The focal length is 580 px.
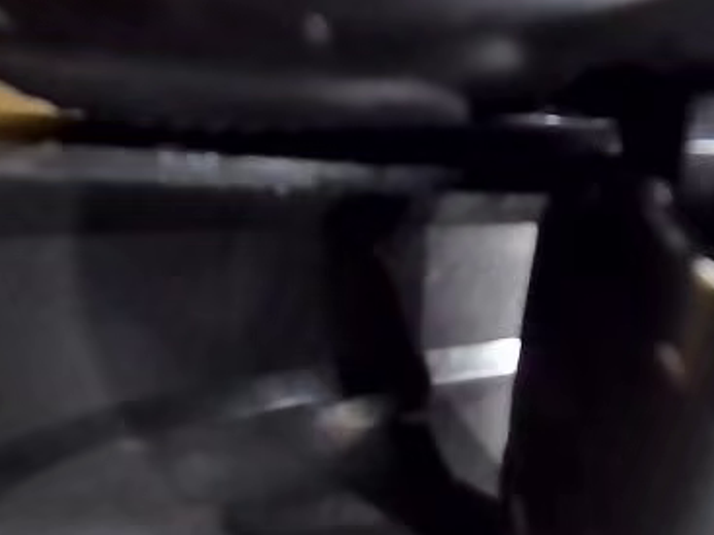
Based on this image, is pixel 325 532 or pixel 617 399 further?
pixel 325 532

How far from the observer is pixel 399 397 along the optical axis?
11.2cm

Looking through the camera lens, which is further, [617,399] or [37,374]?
[37,374]

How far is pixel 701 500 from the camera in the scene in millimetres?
47

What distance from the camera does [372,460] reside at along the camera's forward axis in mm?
115

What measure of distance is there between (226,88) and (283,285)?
5.2 cm

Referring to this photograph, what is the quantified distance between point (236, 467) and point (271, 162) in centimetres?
6.9

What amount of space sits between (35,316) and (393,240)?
61 mm

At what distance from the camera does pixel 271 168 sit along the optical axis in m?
0.070

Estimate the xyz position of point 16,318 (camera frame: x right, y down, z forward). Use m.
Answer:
(-0.055, 0.008, 0.099)

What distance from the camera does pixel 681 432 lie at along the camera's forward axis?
4.6 centimetres

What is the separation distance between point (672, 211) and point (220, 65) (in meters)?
0.042

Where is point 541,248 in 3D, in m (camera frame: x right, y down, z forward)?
(0.022, -0.002, 0.066)

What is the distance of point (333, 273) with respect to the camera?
10.6 centimetres

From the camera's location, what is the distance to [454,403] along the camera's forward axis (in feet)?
0.365

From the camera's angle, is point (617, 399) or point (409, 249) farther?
point (409, 249)

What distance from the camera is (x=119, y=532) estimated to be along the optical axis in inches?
4.46

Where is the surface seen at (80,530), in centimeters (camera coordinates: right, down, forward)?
(-5.1, 4.9, 11.3)

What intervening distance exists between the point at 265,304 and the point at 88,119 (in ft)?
0.155

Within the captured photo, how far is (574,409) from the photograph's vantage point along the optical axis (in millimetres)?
59
